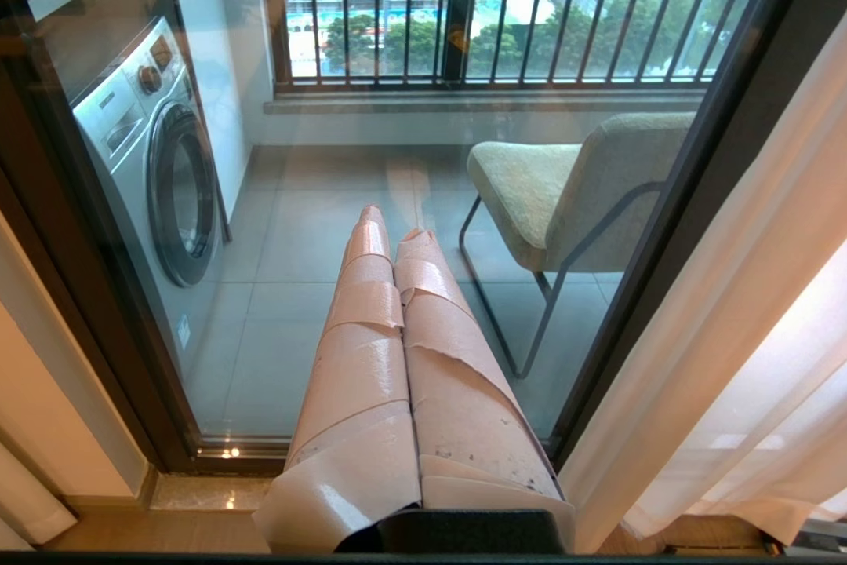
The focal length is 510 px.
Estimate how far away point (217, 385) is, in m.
1.177
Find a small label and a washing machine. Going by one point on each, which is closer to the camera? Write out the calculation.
Small label: at (185, 324), depth ≈ 104.4 cm
Washing machine: at (136, 112), depth ≈ 71.7 cm
Comparison: 71.7 < 104.4
Answer: washing machine
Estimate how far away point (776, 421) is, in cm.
81.3
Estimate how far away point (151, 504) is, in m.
1.306
